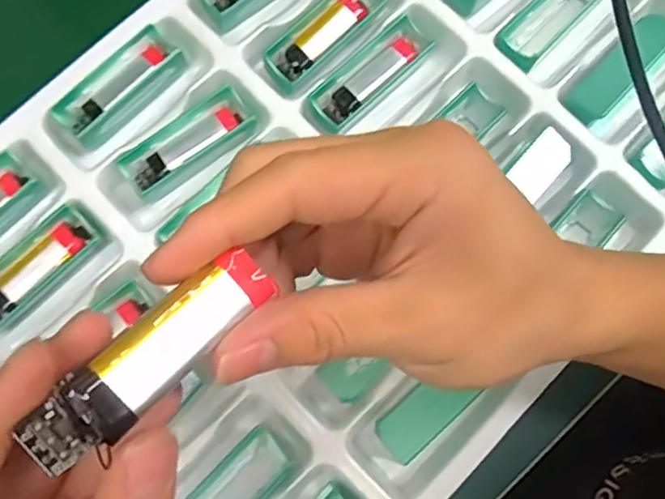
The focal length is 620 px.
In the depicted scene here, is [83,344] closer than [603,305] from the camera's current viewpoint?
Yes

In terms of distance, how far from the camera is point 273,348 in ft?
0.52

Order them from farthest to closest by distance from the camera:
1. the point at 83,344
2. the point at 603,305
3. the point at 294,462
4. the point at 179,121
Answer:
the point at 179,121, the point at 294,462, the point at 603,305, the point at 83,344

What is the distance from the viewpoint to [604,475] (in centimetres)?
32.9

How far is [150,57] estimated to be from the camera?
1.203 feet

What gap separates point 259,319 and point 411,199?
0.163 feet

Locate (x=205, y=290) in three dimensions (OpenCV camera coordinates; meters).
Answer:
(-0.032, 0.010, 0.158)

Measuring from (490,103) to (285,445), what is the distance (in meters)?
0.22

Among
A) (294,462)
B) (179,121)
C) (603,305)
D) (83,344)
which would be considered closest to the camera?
(83,344)

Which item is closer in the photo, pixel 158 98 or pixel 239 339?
pixel 239 339

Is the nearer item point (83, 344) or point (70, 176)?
point (83, 344)

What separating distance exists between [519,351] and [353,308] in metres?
0.06

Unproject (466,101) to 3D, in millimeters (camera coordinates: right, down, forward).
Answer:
(79, -88, 370)

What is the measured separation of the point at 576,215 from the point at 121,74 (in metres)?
0.28

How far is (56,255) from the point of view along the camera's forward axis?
13.62 inches

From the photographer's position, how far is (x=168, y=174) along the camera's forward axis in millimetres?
355

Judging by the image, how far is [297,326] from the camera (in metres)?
0.16

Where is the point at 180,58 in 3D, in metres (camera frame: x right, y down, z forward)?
(-0.090, -0.113, 0.368)

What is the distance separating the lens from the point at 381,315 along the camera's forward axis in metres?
0.16

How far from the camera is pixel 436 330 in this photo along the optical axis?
0.539ft

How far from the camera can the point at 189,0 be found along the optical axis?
373mm

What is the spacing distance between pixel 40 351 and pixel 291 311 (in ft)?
0.20

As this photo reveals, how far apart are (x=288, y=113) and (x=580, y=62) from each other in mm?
175
